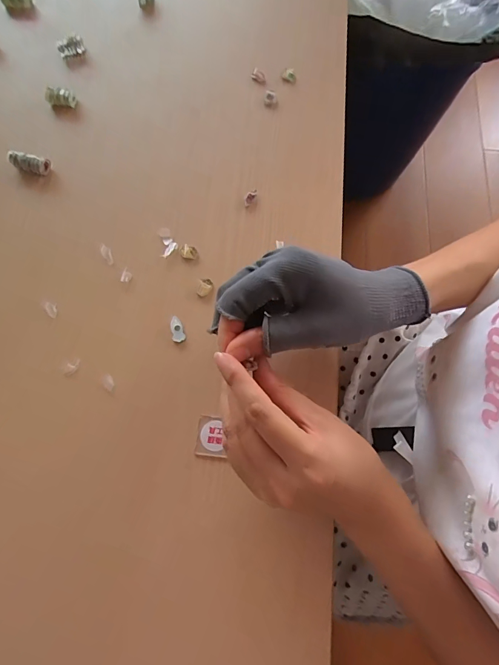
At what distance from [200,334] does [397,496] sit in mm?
188

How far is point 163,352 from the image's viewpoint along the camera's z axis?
31.3cm

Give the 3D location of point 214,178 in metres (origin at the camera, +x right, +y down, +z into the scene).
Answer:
(-0.034, -0.147, 0.361)

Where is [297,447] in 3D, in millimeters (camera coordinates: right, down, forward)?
(25, 61, 199)

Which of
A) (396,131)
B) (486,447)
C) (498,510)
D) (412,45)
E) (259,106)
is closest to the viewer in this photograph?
(498,510)

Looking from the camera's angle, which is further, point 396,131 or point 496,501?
point 396,131

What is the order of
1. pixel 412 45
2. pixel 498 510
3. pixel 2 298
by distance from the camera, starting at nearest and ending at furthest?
1. pixel 498 510
2. pixel 2 298
3. pixel 412 45

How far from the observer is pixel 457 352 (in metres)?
0.28

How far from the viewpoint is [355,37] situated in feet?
2.07

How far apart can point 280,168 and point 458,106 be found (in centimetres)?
125.3

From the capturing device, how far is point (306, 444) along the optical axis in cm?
20.3

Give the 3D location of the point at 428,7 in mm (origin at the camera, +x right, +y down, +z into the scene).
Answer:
(321, -583, 679)

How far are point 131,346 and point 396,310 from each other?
205 mm

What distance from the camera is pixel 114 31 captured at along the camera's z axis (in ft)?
1.39

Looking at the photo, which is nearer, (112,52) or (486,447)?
(486,447)

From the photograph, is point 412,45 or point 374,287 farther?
point 412,45

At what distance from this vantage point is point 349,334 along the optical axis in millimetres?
245

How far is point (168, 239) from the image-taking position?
34.1 centimetres

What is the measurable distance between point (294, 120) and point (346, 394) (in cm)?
32.3

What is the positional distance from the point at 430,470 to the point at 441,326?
0.14m

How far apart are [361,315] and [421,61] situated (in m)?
0.65

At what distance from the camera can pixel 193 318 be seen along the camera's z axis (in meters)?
0.32

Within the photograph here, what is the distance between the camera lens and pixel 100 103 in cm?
38.9
